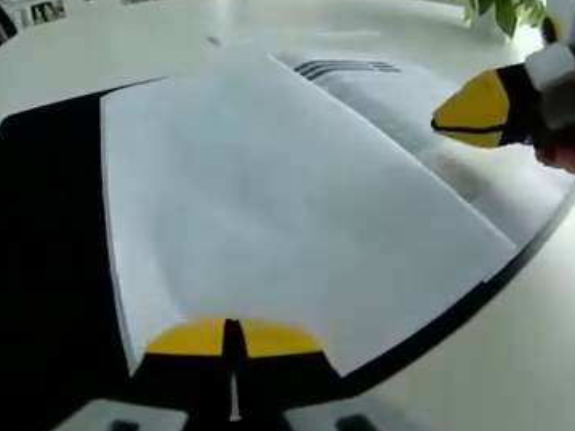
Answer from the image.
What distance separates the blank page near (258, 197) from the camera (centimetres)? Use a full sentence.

The camera is separated from the blank page near (258, 197) by 18.1 centimetres.

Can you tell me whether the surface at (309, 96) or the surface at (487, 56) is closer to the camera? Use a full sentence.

Checking the surface at (309, 96) against the surface at (487, 56), the one with less depth is the surface at (309, 96).

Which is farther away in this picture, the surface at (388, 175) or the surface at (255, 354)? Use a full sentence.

Of the surface at (388, 175) and the surface at (255, 354), the more remote from the camera is the surface at (388, 175).

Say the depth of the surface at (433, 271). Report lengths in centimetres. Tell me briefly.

The surface at (433, 271) sits 14.8 centimetres from the camera.

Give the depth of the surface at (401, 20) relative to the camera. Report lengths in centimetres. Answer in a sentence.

The distance between the camera and the surface at (401, 20) comes out to 65.2 centimetres.

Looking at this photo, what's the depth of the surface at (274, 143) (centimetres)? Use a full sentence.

In this image, the depth of the surface at (274, 143) is roughly 21.8 centimetres.

